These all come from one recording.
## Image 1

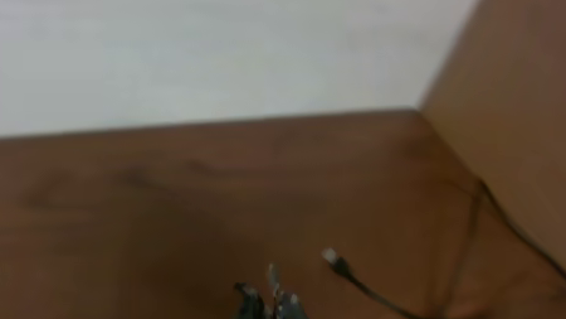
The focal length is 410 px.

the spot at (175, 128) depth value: 50.9 centimeters
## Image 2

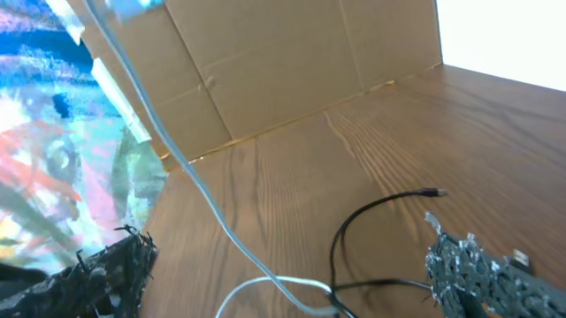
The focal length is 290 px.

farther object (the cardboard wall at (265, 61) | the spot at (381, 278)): the cardboard wall at (265, 61)
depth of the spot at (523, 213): 31.1 centimeters
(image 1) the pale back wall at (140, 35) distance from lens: 41.6 centimeters
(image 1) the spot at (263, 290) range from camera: 38.1 centimeters
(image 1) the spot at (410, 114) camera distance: 67.6 centimeters
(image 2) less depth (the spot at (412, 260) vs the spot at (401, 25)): the spot at (412, 260)
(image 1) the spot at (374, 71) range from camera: 58.8 centimeters
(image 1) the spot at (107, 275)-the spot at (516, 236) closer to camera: the spot at (107, 275)
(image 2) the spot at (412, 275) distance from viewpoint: 29.7 centimeters
